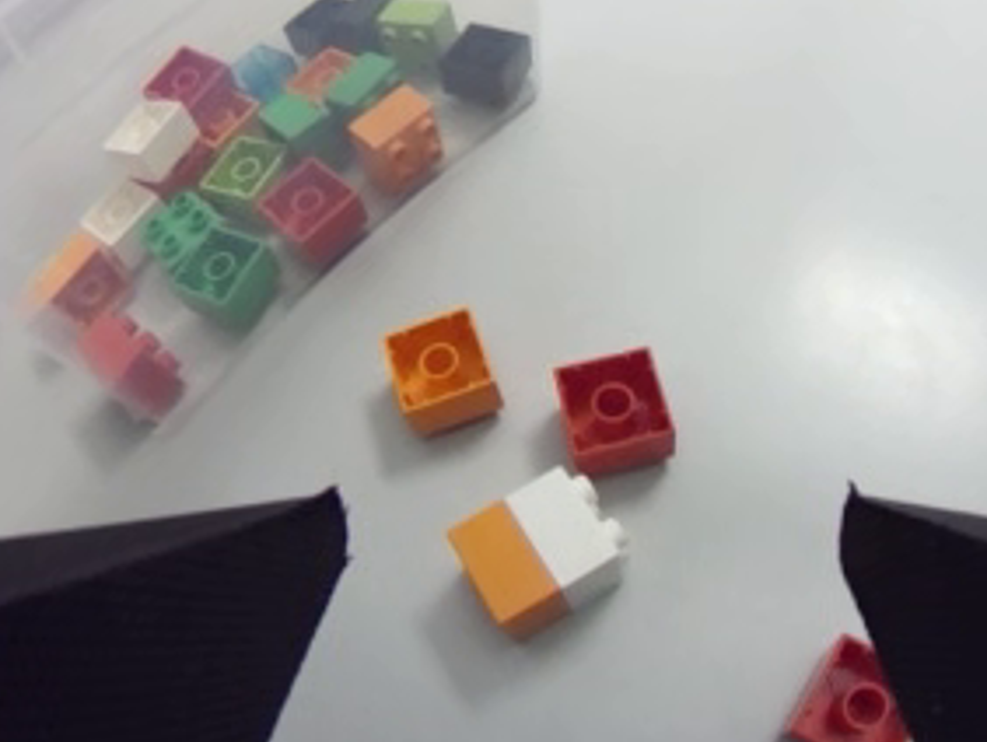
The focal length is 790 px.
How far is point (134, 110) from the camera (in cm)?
18.9
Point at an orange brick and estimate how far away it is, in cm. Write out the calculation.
Location: (439, 369)
Opposite edges: (421, 320), (458, 429)
Span in the image = √((458 − 421)² + (429 − 320)²) = 115 px
Actual span ≈ 3.9 cm
Distance = focal length × actual span ÷ span in the image = 790 × 3.9 ÷ 115 = 26.8 cm
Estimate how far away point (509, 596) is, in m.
0.20
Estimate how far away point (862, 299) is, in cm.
28.1
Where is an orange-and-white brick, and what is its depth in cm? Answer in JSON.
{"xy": [537, 554], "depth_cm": 20.9}
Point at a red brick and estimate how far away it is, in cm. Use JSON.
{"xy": [614, 404], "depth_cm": 25.0}
